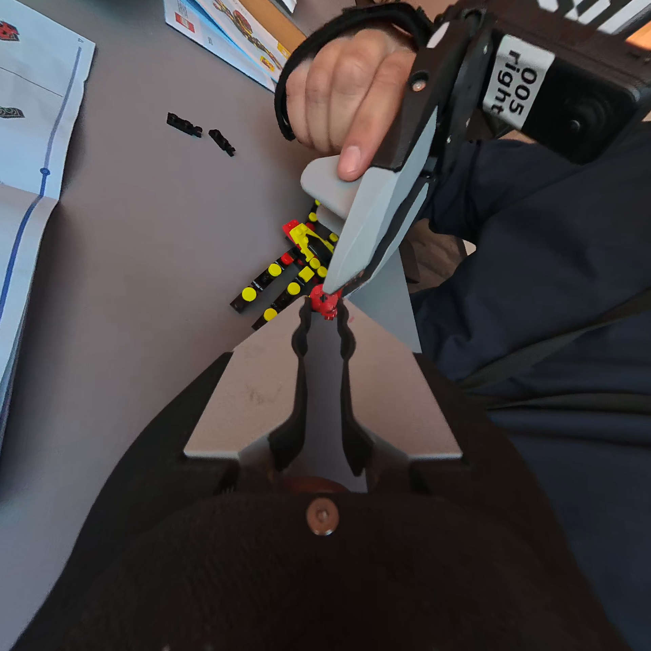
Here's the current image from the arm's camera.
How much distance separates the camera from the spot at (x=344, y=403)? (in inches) Maybe 3.0 inches.
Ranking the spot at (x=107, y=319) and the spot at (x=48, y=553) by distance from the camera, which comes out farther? The spot at (x=107, y=319) is more distant.
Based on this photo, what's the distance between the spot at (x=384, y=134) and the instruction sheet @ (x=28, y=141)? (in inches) Roughly 6.6 inches.
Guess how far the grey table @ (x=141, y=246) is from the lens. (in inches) 5.7 inches from the camera.
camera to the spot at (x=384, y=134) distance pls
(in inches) About 5.5 inches.
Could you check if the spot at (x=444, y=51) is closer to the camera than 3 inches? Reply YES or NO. NO
